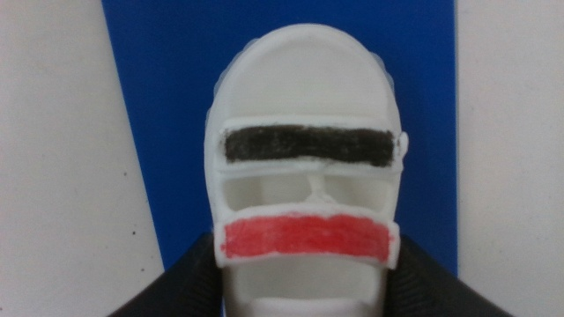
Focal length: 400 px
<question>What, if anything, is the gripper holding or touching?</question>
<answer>A white sandal-like object</answer>
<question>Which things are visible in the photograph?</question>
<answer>A white sandal-like object with black and red bands, a flat blue rectangle, a pale speckled surface and dark gripper fingers are visible.</answer>
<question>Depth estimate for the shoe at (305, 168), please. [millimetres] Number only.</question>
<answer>108</answer>
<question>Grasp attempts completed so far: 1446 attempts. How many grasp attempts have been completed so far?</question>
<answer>A total of 1446 grasp attempts have been completed so far.</answer>
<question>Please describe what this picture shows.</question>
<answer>A white, rounded, sandal-like object with a black stripe and a red stripe is seen between dark gripper fingers above a blue rectangle on a pale surface.</answer>
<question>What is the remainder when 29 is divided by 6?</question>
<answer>The remainder is 5</answer>
